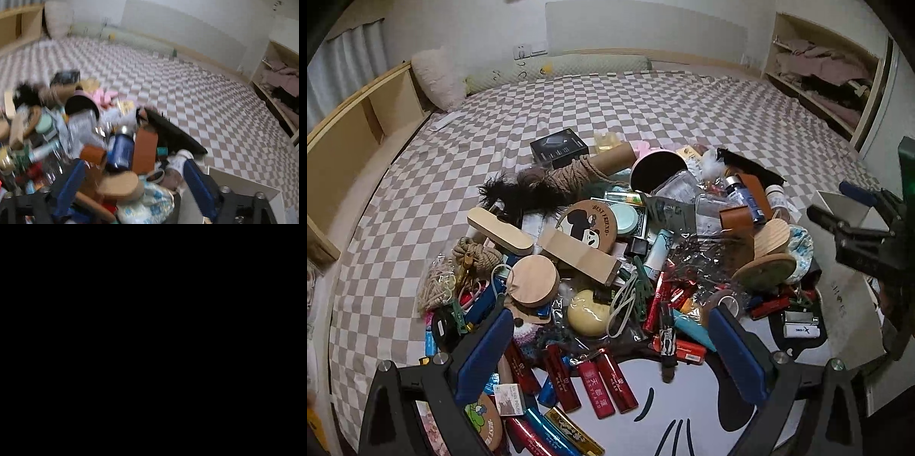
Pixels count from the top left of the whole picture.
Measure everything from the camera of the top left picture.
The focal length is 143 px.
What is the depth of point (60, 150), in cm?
24.3
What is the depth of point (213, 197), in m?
0.062
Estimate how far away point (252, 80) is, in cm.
106.2
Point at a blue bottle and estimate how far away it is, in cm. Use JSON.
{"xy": [121, 151], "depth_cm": 24.7}
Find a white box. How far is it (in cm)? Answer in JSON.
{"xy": [246, 190], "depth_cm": 21.7}
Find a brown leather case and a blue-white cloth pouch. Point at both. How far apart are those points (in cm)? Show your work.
Brown leather case: at (145, 151), depth ~ 27.7 cm
Blue-white cloth pouch: at (148, 206), depth ~ 21.1 cm
Gap across the image ~ 8.5 cm
Depth gap = 27.7 - 21.1 = 6.6 cm
Distance = sqrt(gap across the image**2 + depth gap**2) = sqrt(8.5**2 + 6.6**2) = 10.8 cm
